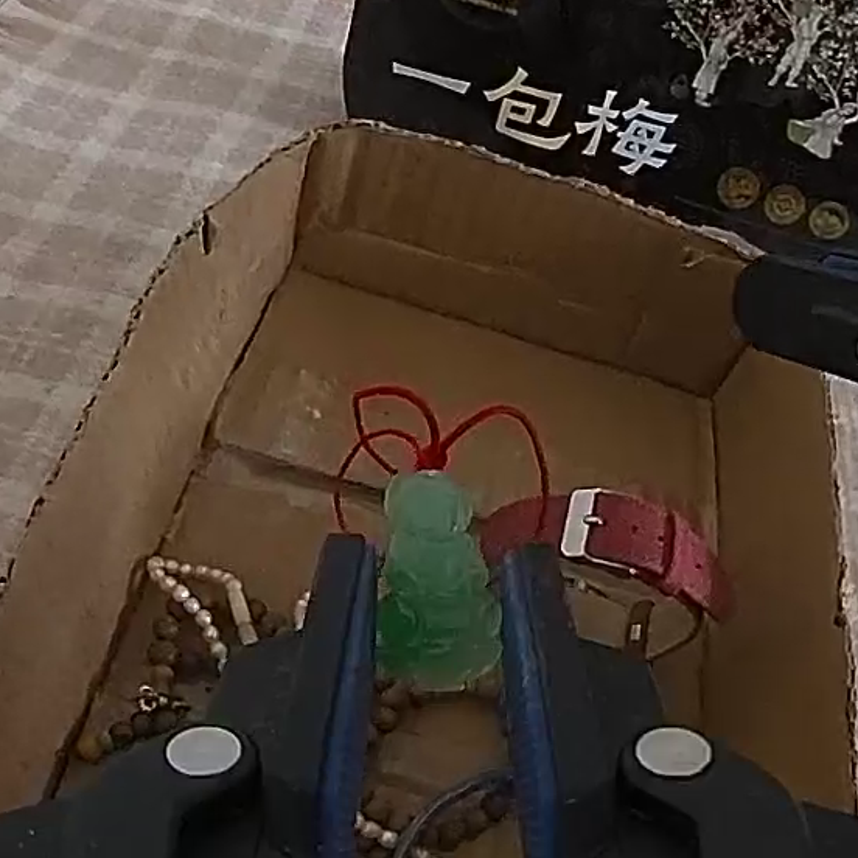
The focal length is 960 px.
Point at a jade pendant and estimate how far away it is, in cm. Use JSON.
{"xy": [431, 605], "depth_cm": 11.7}
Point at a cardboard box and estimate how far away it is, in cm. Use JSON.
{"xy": [773, 589], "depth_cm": 23.4}
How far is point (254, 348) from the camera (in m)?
0.291
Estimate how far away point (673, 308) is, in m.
0.303
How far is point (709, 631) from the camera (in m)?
0.256
